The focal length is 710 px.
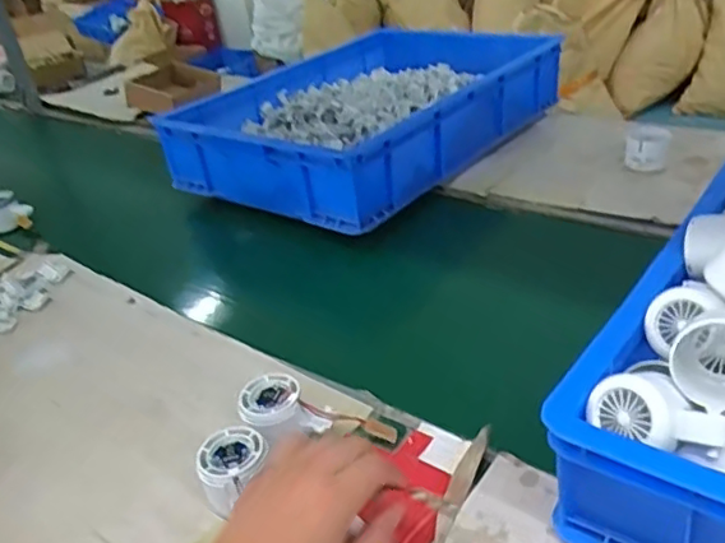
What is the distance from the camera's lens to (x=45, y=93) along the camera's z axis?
5.866ft

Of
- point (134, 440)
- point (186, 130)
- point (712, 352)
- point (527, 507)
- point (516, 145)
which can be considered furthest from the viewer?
point (516, 145)

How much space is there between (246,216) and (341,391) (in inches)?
21.34

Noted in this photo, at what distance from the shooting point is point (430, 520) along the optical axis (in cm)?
54.9

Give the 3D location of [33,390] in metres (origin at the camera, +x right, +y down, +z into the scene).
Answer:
(-0.369, 0.134, 0.798)

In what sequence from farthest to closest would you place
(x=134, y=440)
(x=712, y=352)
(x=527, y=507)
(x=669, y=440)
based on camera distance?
(x=134, y=440), (x=527, y=507), (x=712, y=352), (x=669, y=440)

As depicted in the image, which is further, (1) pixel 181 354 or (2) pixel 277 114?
(2) pixel 277 114

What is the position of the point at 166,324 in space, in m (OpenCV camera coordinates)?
(-0.230, 0.062, 0.836)

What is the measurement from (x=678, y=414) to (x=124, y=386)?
553 millimetres

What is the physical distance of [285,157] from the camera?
0.948 metres

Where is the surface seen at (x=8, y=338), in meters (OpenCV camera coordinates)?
(-0.441, 0.083, 0.887)

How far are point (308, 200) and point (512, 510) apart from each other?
0.530m

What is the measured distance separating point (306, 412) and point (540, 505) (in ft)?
0.703

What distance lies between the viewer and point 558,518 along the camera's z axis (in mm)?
526

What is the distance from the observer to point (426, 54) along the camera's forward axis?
1.434 meters

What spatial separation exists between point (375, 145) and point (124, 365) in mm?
406

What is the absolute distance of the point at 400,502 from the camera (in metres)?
0.491

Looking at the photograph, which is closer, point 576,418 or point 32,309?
point 576,418

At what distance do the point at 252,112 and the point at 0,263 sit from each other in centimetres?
46.7

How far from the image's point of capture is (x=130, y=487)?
2.108 feet

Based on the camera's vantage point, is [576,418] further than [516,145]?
No

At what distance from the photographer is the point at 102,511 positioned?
62.0 cm

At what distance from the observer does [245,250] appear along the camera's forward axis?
117.9cm
